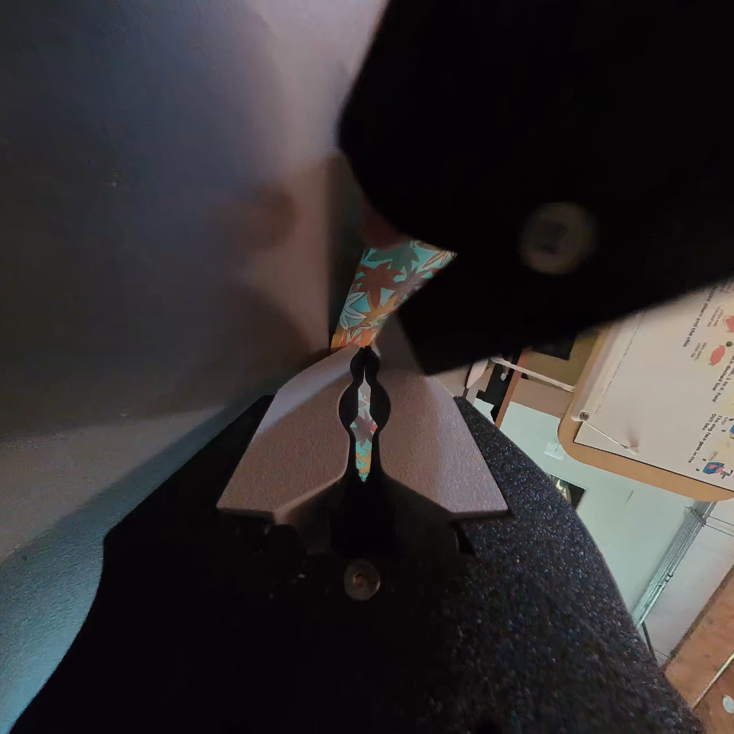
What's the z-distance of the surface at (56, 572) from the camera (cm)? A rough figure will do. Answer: 7
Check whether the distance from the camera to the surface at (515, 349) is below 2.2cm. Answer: No
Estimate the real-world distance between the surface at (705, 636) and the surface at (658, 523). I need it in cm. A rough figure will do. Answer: 106
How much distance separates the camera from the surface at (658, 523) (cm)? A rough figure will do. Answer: 375
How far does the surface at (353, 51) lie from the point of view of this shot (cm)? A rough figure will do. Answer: 9
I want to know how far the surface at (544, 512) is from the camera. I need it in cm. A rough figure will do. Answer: 6
